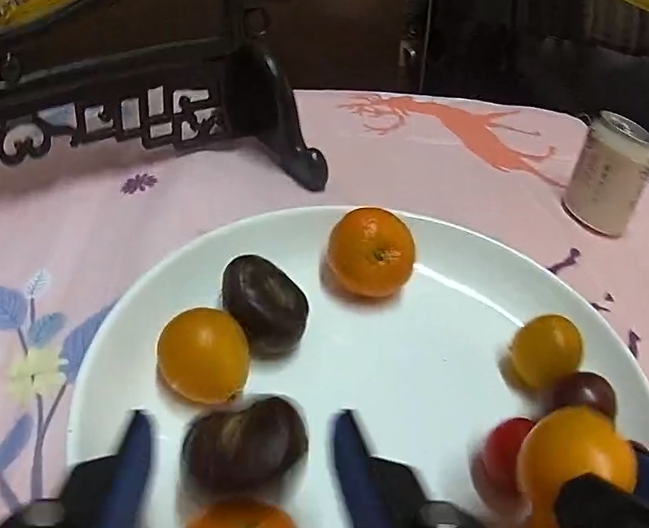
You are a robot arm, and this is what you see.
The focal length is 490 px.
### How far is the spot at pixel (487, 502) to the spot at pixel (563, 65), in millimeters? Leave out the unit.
1207

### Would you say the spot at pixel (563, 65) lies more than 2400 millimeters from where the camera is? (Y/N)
N

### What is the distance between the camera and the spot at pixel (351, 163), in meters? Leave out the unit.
0.390

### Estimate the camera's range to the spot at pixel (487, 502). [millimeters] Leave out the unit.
177

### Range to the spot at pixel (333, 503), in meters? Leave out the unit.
0.170

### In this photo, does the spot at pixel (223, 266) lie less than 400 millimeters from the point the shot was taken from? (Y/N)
Y

